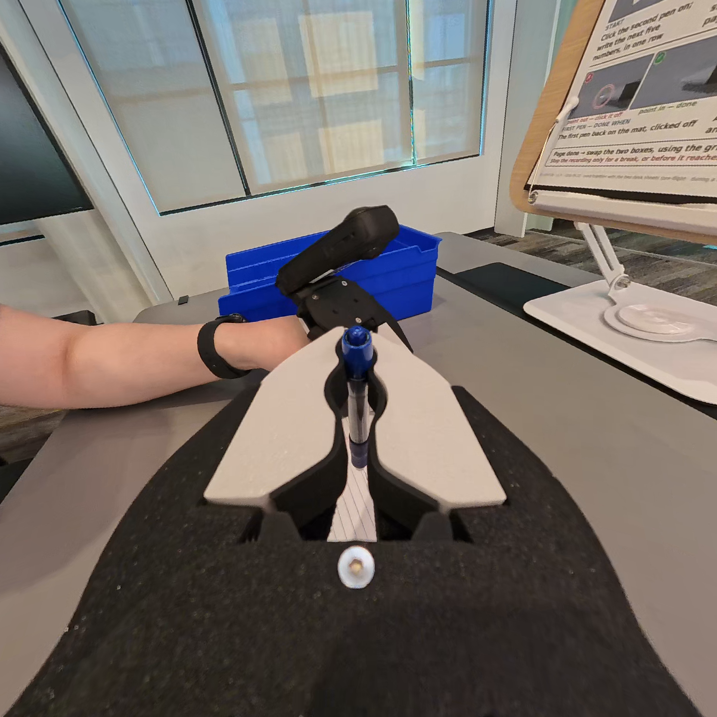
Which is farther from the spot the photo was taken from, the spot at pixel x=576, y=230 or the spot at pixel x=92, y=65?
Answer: The spot at pixel x=576, y=230
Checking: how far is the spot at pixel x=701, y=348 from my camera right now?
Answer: About 1.0 feet
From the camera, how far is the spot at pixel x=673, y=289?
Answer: About 5.9 feet
